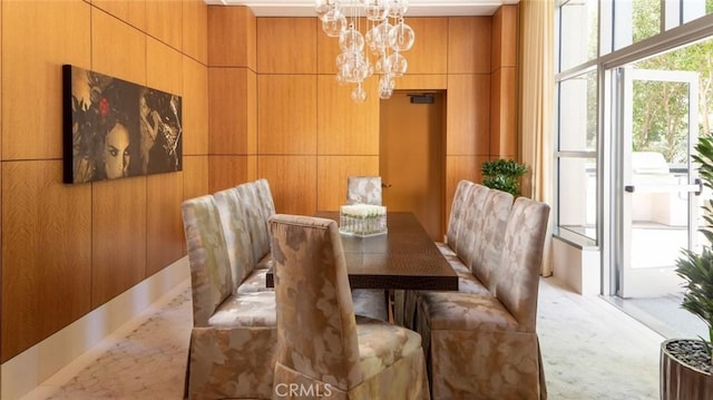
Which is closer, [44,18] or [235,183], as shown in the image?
[44,18]

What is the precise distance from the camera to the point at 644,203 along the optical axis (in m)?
4.71

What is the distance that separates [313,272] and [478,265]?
194 centimetres

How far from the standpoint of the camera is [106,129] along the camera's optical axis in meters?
3.86

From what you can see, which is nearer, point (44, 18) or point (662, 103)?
point (44, 18)

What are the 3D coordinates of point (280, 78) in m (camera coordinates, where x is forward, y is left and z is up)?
(6.88, 0.99, 1.58)

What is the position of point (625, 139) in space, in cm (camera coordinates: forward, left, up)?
(473, -240, 54)

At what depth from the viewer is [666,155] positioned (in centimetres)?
449

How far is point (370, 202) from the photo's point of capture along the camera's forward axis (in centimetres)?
564

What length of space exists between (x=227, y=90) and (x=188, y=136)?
3.07ft

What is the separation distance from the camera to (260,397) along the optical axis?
2787 mm

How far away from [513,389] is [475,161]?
4.51 meters

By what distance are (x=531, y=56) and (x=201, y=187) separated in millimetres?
4088

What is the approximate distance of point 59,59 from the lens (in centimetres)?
334

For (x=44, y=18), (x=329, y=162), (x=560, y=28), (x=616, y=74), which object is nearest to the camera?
(x=44, y=18)

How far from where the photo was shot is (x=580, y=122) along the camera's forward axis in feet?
17.9

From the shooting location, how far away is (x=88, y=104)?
360 centimetres

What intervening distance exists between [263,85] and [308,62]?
65 centimetres

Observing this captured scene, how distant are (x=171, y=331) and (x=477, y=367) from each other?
2391 mm

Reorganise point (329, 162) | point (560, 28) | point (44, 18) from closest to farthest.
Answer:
point (44, 18), point (560, 28), point (329, 162)

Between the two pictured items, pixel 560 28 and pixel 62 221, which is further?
pixel 560 28

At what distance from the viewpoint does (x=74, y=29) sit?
350cm

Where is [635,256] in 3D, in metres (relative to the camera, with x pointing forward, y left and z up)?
(4.79, -2.52, -0.51)
